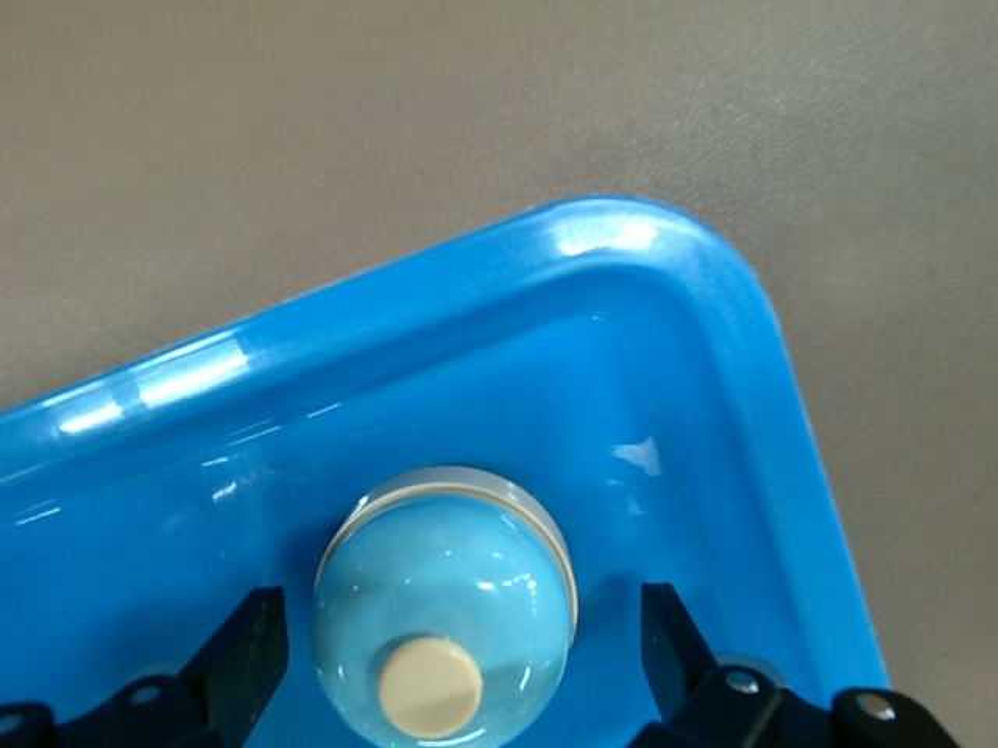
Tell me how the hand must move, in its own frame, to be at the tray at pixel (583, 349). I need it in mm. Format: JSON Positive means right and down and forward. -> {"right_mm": 31, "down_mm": -68, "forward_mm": -8}
